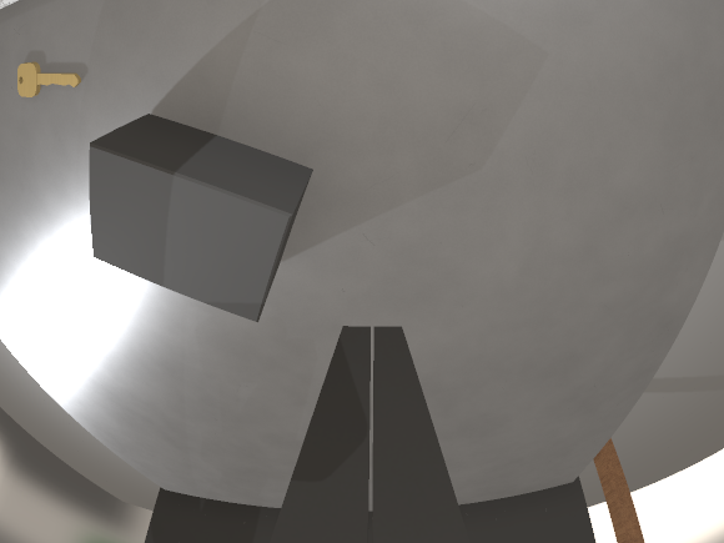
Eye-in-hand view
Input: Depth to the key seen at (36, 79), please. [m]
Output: Around 0.10 m
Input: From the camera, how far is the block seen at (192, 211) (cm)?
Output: Around 11 cm
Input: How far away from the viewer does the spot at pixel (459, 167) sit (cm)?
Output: Around 14 cm
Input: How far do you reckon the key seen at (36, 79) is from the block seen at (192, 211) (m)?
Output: Around 0.13 m
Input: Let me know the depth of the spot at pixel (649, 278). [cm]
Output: Around 17 cm
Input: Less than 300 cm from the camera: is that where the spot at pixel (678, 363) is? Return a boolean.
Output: True
